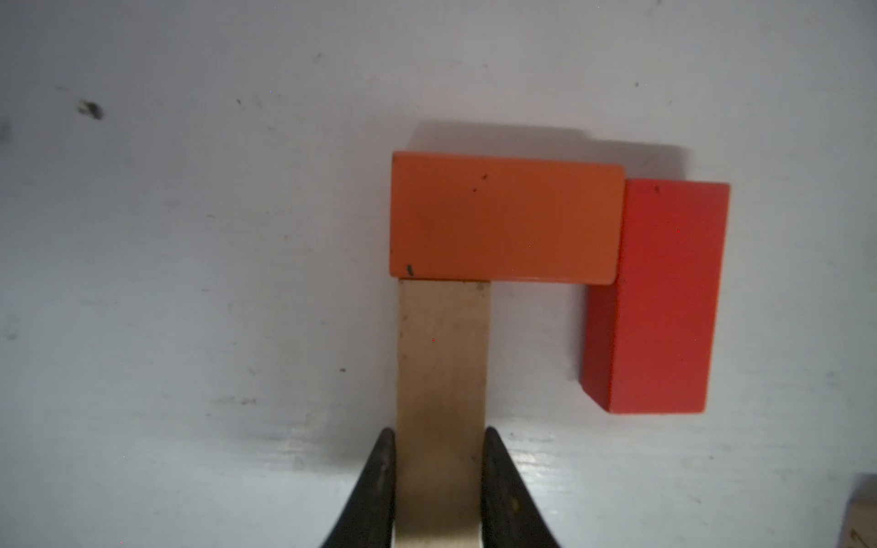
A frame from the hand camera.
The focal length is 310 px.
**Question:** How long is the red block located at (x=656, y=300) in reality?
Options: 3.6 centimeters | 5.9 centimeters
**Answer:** 5.9 centimeters

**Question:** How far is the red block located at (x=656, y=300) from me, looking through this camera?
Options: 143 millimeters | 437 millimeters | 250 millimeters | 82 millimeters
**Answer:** 82 millimeters

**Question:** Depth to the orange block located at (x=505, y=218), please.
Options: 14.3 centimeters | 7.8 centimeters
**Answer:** 7.8 centimeters

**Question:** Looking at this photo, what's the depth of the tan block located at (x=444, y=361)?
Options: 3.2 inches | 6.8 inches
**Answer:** 3.2 inches

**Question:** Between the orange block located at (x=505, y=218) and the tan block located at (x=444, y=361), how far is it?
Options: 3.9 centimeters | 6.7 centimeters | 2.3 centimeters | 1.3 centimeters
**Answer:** 3.9 centimeters

